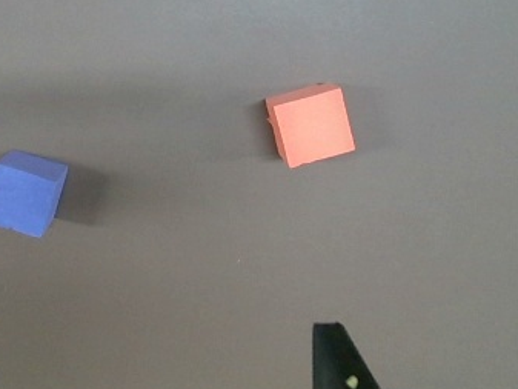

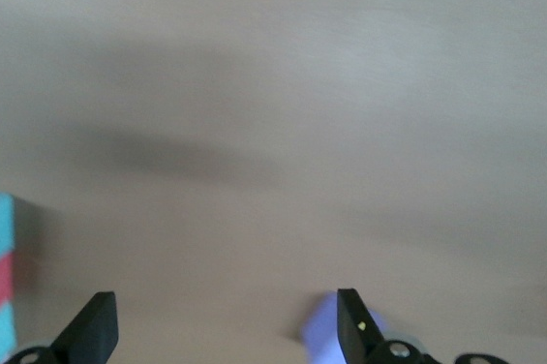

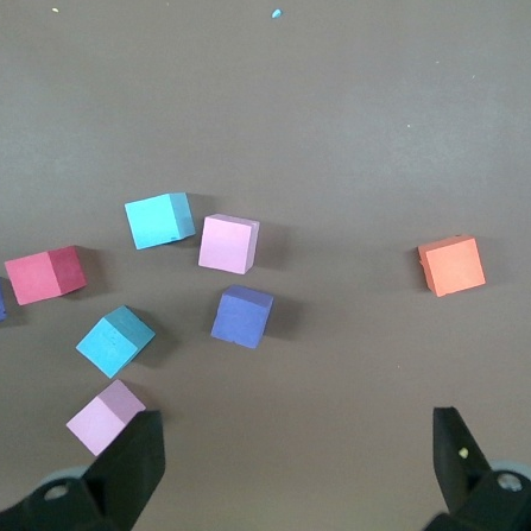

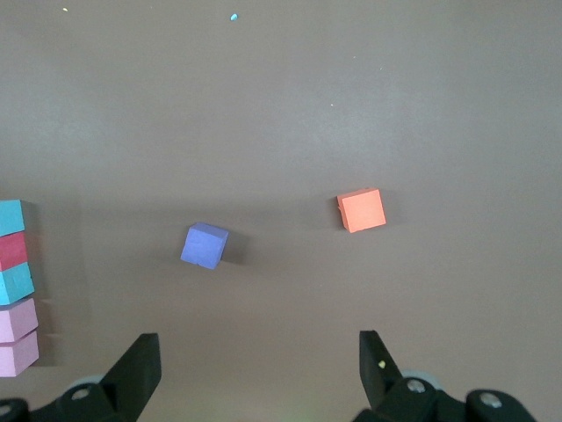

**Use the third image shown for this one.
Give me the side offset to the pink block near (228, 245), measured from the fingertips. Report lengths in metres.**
0.110 metres to the left, more or less.

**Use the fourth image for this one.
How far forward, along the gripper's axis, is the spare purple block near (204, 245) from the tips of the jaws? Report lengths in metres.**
About 0.409 metres, forward only.

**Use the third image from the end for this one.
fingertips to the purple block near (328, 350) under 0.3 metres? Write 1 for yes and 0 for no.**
1

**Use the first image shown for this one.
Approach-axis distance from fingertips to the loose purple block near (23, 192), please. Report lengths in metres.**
About 0.381 metres, forward only.

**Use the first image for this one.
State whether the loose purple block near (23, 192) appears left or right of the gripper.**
Left.

